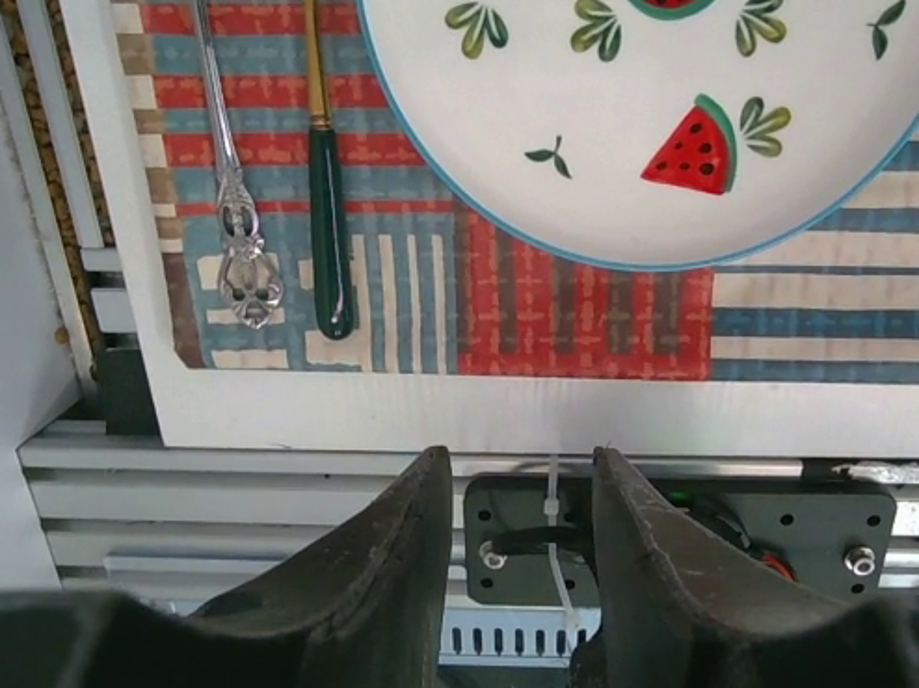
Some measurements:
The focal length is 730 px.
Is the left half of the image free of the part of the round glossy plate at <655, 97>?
Yes.
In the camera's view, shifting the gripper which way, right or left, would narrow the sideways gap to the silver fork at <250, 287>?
Left.
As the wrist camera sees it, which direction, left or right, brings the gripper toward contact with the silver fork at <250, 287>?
Left.
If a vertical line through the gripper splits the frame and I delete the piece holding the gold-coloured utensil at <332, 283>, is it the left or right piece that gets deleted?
Left.
